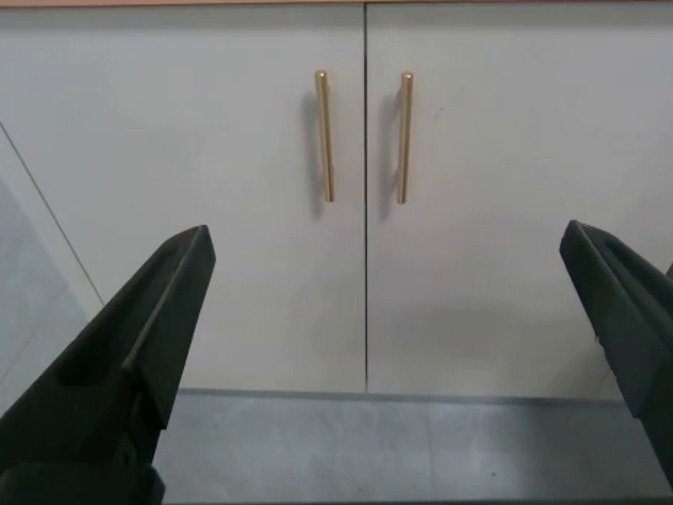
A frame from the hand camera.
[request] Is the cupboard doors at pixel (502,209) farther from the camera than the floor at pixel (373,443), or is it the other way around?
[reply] the floor
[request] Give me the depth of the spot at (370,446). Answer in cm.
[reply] 87 cm
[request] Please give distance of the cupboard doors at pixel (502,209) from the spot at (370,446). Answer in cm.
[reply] 54 cm
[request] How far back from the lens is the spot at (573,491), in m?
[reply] 0.79 m
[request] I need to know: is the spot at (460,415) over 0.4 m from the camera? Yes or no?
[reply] yes
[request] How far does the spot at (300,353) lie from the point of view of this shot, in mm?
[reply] 765 mm
